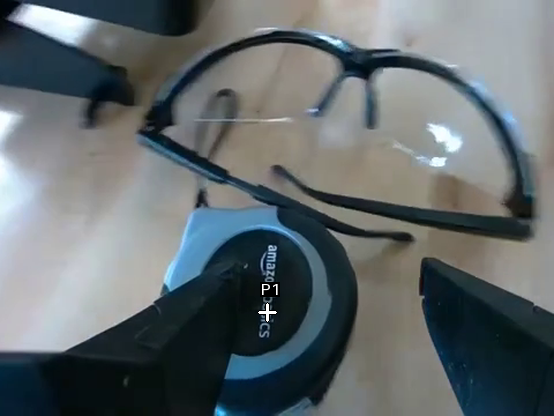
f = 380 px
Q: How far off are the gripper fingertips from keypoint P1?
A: My estimate: 3 cm.
